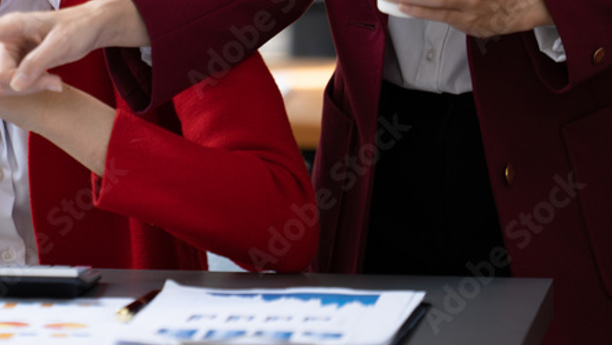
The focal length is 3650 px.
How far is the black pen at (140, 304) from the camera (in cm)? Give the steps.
Edges: (121, 322), (159, 288)
True size across the view ≈ 4.9 cm
Size in the image = √((159 − 121)² + (322 − 288)²) = 51 px
Depth = focal length × true size ÷ size in the image = 3650 × 4.9 ÷ 51 = 350.7 cm
